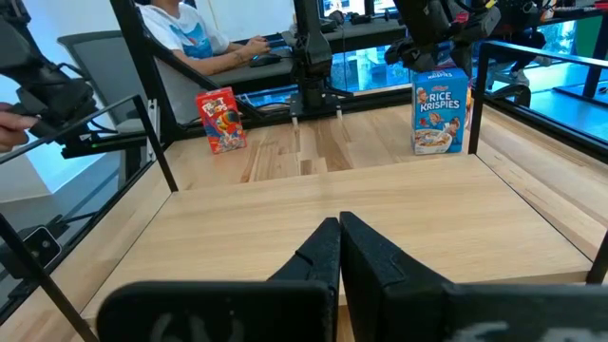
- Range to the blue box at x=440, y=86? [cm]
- 45.0 cm
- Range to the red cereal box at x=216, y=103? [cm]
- 60.8 cm
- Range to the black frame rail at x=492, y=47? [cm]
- 32.2 cm
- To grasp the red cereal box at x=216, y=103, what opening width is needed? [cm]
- 7.2 cm
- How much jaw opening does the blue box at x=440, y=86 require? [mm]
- 78 mm
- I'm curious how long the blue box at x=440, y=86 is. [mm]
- 127 mm
